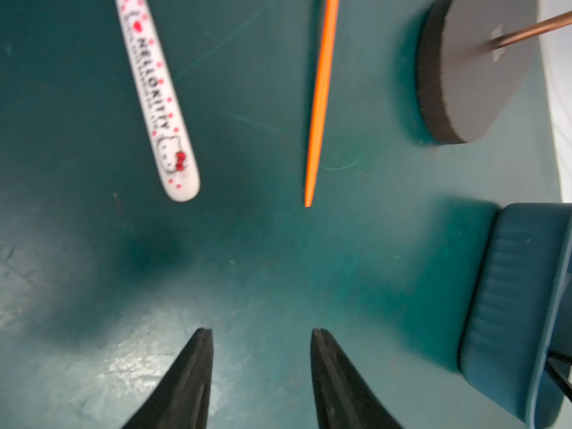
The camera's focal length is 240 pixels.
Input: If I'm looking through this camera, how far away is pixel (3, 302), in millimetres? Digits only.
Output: 79
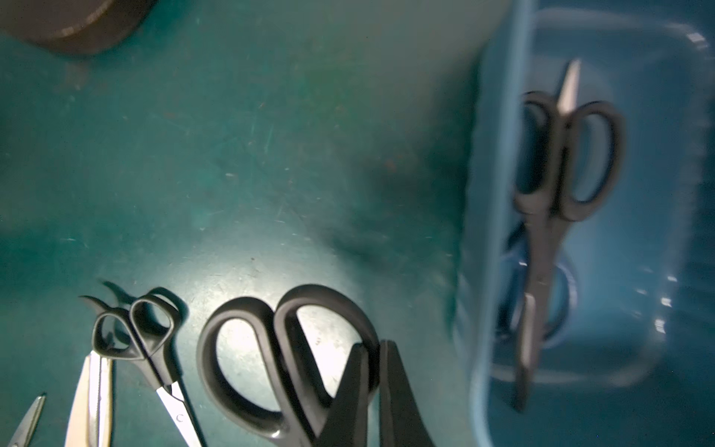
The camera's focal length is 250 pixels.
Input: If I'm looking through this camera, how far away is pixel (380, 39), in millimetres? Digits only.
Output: 156
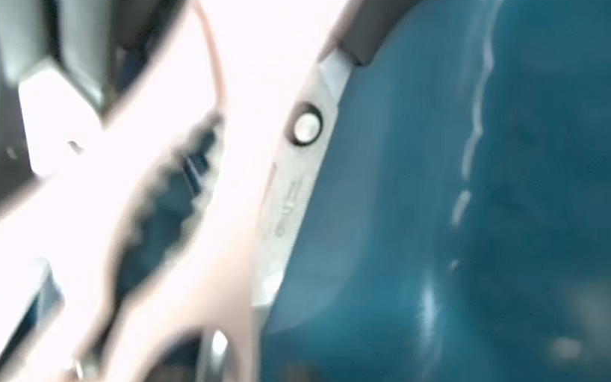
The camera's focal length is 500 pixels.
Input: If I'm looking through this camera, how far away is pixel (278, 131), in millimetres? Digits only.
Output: 81
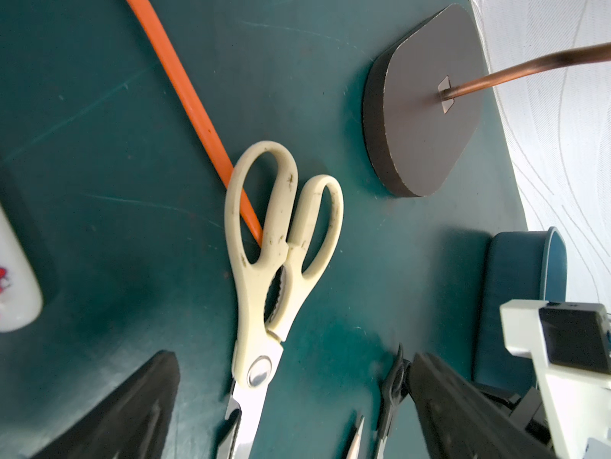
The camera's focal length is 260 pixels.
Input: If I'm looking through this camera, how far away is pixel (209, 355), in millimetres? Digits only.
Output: 127
